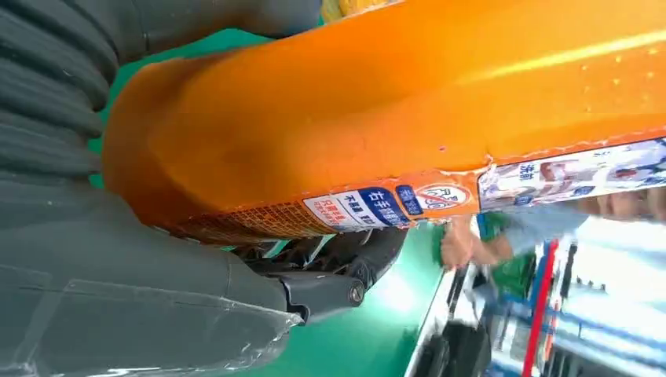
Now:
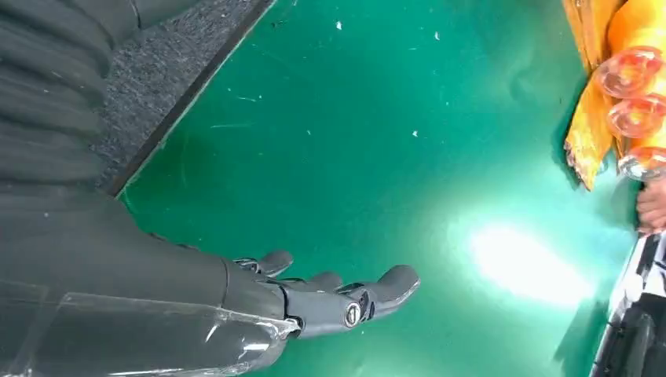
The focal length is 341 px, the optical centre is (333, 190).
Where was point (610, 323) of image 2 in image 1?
[420, 345]
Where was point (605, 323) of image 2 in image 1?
[414, 346]
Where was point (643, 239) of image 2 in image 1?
[450, 274]
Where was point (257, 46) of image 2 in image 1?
out of view
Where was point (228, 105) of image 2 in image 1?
out of view
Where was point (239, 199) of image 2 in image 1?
out of view
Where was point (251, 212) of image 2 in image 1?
out of view
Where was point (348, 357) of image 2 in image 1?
out of view
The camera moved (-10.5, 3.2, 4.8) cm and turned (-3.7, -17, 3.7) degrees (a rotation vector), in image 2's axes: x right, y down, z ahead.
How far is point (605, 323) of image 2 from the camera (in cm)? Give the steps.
In image 1: (414, 346)
Lens distortion: small
Corrected for the turn = (414, 346) rotated by (3.7, 17, -3.7) degrees = (539, 329)
Parallax in x = 539 - 605 = -66 px
Pixels from centre = 539 - 333 = 206 px
Depth = (focal length × move right - pixels from centre × move ahead) / parallax = (341 × (-10.5) - 206 × 4.8) / (-66) = (-3580.5 - 988.8) / (-66) = -4569.3 / (-66) = 69.2 cm
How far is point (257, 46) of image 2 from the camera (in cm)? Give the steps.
In image 1: out of view, so can't triangulate
Depth ≈ 18.4 cm
